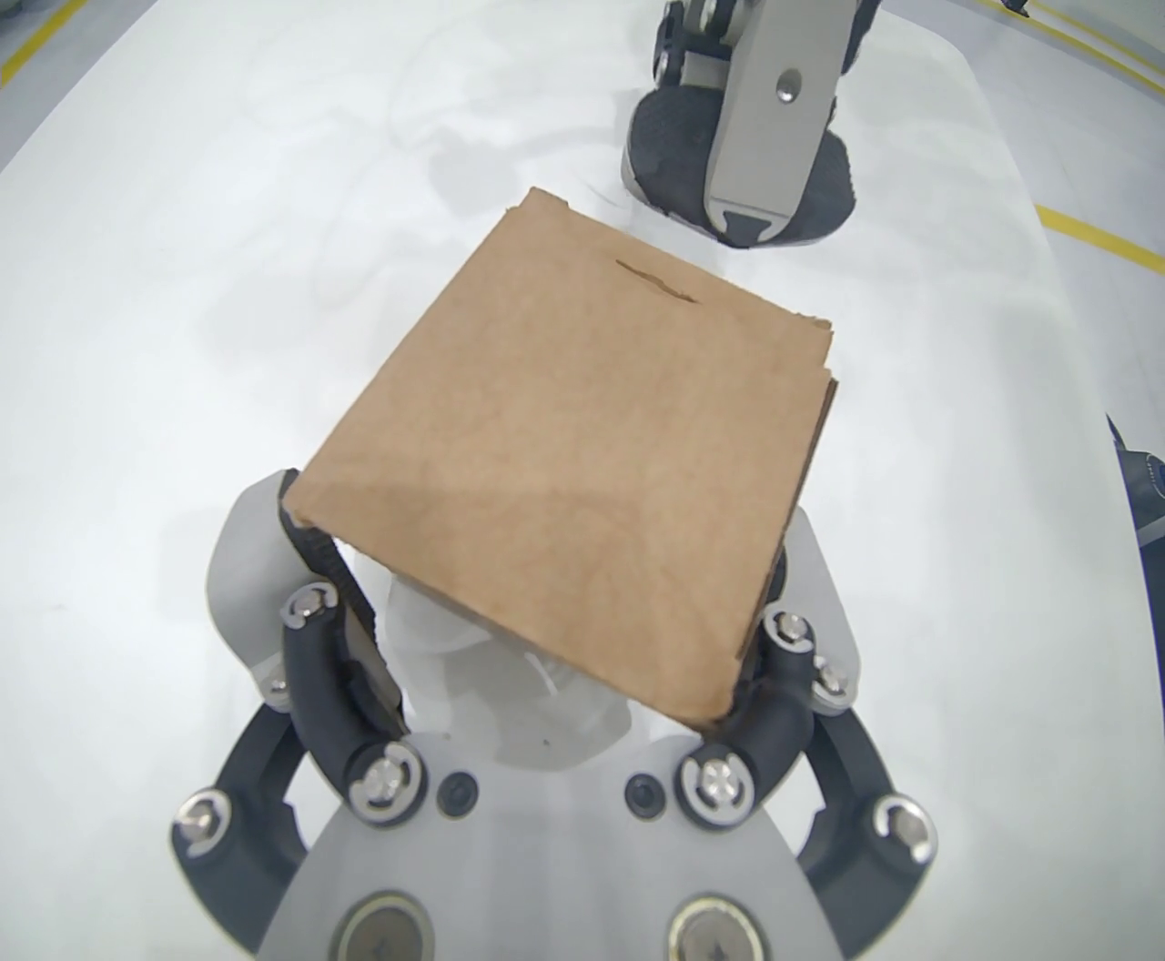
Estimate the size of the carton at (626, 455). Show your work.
Physical span ~ 8.6 cm
Endpoints: (403, 338), (783, 537)
Span in pixels = sqrt((783 - 403)**2 + (537 - 338)**2) = 429 px
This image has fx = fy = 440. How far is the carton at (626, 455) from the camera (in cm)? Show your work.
Depth = focal length * physical span / span in pixels = 440 * 8.6 / 429 = 8.8 cm
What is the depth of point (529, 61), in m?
0.239
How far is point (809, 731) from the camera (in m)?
0.070
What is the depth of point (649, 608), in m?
0.074
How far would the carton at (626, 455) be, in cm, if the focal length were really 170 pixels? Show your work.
Depth = focal length * physical span / span in pixels = 170 * 8.6 / 429 = 3.4 cm
